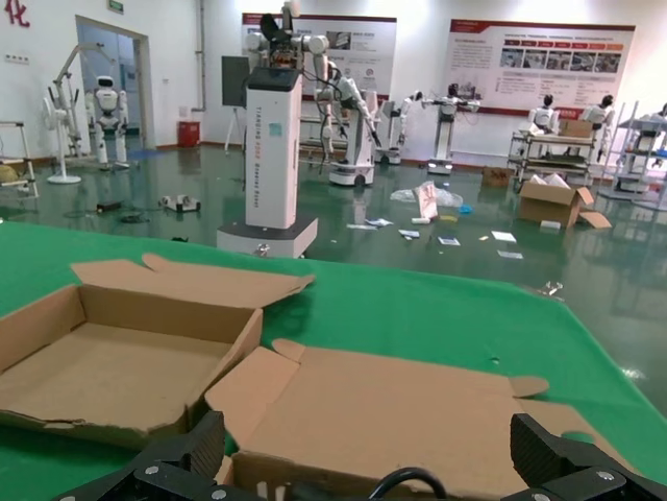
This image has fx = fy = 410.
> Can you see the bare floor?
Yes
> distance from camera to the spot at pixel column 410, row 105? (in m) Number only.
6.28
